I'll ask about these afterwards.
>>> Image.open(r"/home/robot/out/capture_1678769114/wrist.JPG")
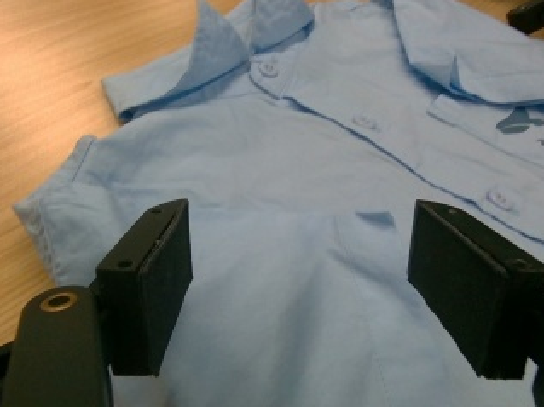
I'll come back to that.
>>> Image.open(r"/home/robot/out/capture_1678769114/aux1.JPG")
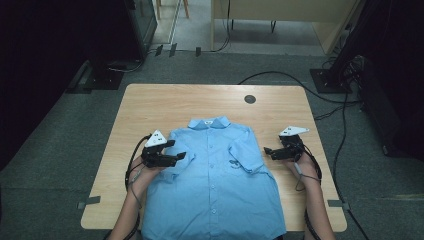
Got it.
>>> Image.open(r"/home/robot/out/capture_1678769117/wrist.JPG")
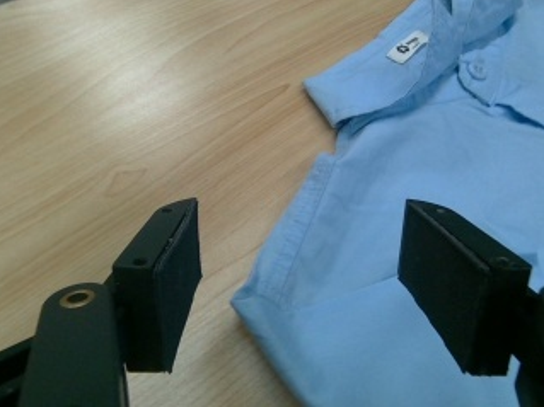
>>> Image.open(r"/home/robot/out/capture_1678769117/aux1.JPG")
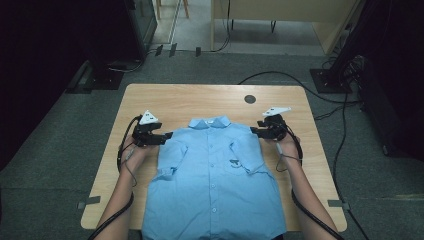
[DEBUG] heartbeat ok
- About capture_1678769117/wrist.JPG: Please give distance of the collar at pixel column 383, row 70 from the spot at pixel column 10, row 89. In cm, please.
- 20.5 centimeters
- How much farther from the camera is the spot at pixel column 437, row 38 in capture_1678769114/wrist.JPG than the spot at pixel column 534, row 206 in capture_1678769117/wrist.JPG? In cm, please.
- 9.3 centimeters
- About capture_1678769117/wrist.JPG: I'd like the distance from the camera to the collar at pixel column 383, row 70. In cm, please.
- 19.9 centimeters
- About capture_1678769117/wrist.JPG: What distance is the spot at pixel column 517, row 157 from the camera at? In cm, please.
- 17.3 centimeters
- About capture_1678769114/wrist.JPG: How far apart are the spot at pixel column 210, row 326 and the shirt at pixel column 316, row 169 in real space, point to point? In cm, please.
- 8.8 centimeters
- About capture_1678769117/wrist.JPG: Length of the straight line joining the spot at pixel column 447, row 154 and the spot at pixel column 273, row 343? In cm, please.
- 11.8 centimeters
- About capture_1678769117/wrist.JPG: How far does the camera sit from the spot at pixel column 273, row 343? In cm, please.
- 12.5 centimeters
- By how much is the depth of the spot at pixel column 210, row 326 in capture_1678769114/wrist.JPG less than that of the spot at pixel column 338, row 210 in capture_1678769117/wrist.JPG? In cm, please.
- 2.1 centimeters
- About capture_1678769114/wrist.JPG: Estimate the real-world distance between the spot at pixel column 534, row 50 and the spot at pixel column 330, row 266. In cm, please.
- 22.1 centimeters
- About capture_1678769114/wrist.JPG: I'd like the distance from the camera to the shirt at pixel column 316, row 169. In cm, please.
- 17.9 centimeters
